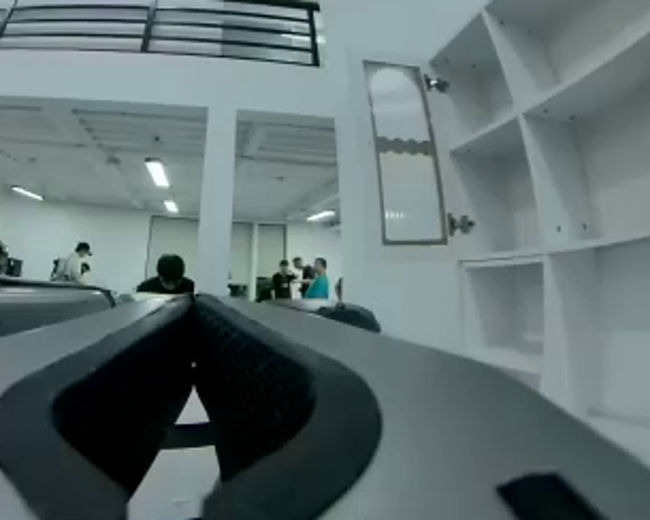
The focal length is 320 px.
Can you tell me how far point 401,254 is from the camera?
90.9cm

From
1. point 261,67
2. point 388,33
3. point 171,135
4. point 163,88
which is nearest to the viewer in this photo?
point 388,33

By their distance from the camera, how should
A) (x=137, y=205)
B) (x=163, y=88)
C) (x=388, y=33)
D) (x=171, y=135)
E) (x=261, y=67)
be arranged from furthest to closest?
(x=137, y=205), (x=171, y=135), (x=261, y=67), (x=163, y=88), (x=388, y=33)

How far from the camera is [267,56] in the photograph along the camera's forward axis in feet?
7.886

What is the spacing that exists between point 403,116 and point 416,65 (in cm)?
21.1

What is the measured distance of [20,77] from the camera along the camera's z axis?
1418 mm

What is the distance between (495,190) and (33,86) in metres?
2.892

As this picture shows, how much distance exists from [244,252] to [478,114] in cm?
517.7

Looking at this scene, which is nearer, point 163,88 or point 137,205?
point 163,88

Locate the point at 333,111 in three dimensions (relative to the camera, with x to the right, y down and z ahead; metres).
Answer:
(0.115, -1.087, 2.329)

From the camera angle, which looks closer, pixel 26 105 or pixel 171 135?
pixel 26 105

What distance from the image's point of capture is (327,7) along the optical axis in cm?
225.1

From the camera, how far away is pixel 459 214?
98.1 centimetres

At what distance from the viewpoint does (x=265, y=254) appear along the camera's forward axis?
5847mm

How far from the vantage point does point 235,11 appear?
7.333ft

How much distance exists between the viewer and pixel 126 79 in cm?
174.6

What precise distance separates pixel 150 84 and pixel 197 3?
1094 mm

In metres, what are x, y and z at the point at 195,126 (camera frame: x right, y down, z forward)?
(-1.214, -1.258, 2.754)

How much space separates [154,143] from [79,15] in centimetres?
163.4

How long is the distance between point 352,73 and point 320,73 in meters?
1.663

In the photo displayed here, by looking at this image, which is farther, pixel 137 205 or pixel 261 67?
pixel 137 205

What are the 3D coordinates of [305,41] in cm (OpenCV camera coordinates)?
(-4.9, -191.3, 250.1)

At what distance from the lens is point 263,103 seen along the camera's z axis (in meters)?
2.121
